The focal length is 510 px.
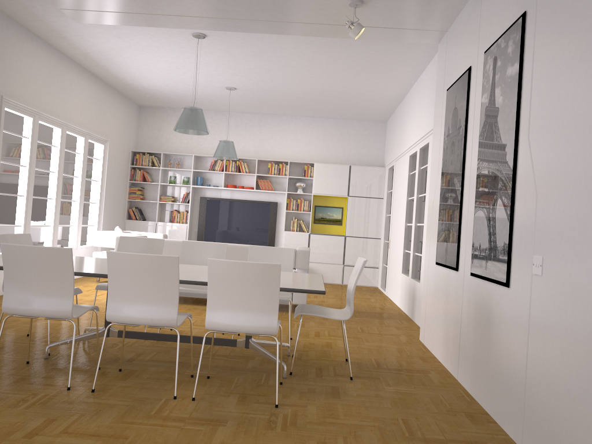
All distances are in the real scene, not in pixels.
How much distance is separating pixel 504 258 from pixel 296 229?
24.5 ft

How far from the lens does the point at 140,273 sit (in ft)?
10.9

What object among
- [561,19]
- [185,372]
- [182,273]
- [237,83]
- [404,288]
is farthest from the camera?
[237,83]

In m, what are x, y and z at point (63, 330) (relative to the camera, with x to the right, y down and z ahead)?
(-2.23, 1.15, 4.93)

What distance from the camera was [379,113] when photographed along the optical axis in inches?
401

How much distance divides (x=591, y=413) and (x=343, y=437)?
128cm

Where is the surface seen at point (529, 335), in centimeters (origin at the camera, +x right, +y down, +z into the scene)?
(133, 70, 291)

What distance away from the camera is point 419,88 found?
7605 millimetres

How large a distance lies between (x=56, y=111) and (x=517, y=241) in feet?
22.6

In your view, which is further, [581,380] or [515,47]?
[515,47]

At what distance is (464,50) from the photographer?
4.70m

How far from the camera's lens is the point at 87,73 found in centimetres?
857

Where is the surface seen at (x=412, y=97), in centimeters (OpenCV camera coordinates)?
(185, -181, 814)

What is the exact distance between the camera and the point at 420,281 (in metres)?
6.85

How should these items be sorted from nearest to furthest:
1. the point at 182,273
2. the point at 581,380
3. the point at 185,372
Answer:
the point at 581,380
the point at 185,372
the point at 182,273

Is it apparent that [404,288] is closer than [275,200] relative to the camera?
Yes

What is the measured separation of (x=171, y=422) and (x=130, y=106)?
29.0 ft

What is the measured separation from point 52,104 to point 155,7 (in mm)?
3095

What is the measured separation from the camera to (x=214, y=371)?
3.97 m

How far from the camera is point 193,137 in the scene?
11131mm

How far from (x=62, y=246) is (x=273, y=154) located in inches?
184

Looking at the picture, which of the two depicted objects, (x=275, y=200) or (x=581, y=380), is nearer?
(x=581, y=380)

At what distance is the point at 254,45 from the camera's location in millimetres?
6802
